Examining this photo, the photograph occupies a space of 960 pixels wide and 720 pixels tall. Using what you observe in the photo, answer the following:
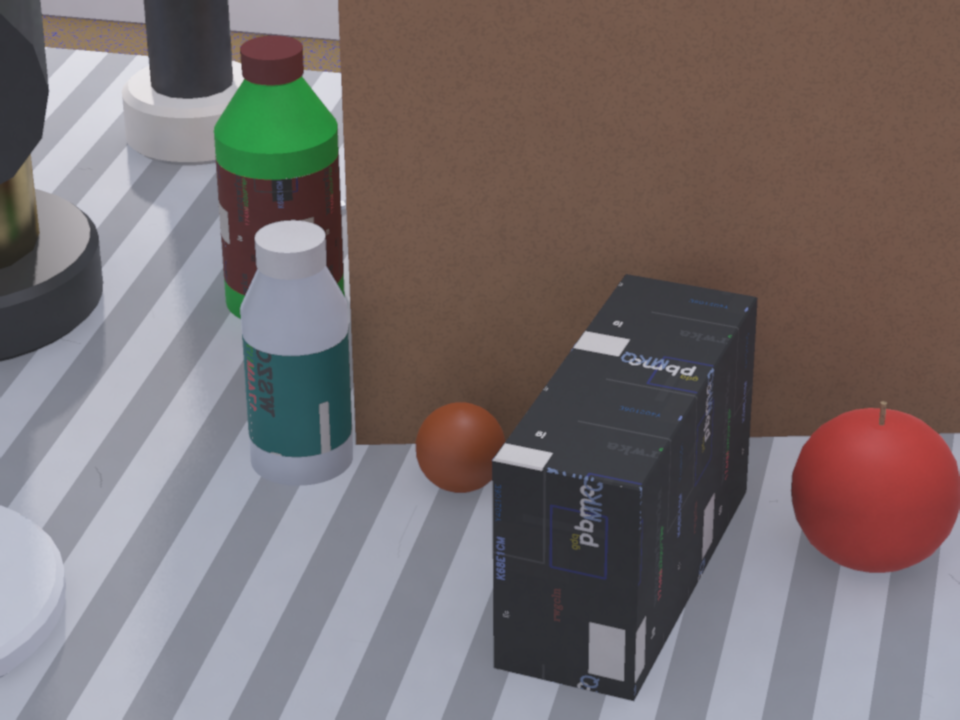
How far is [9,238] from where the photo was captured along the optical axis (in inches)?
45.95

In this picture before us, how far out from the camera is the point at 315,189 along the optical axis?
115.9 centimetres

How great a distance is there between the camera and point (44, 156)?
4.468 ft

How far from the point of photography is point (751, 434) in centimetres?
109.7

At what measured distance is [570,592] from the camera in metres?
0.917

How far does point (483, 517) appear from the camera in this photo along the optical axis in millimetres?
1043

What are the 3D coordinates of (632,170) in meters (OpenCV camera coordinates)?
(0.065, -0.081, 1.028)

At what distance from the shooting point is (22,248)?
46.41 inches

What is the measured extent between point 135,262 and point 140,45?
1.843 meters

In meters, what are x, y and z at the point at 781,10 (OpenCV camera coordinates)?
(0.125, -0.145, 0.992)

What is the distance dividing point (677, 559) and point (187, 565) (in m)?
0.210

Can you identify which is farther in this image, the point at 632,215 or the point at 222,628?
the point at 632,215

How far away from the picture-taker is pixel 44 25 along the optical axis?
3.102 m

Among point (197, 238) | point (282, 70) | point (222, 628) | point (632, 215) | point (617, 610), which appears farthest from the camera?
point (197, 238)

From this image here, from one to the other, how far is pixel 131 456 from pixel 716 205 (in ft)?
0.943

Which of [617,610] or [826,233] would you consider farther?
[826,233]

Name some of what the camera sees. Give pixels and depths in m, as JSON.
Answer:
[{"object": "bottle", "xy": [296, 360], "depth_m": 1.033}]

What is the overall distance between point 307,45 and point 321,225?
1.902 meters
